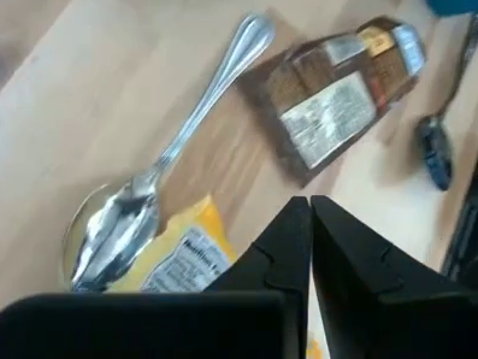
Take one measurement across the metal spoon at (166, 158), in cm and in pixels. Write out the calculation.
Actual span ~ 17.7 cm
Edges: (71, 279), (272, 26)
Span in the image = sqrt((272 - 71)**2 + (279 - 26)**2) = 323 px
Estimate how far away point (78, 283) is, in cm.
16.5
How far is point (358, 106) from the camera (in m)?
0.265
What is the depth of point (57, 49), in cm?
18.7
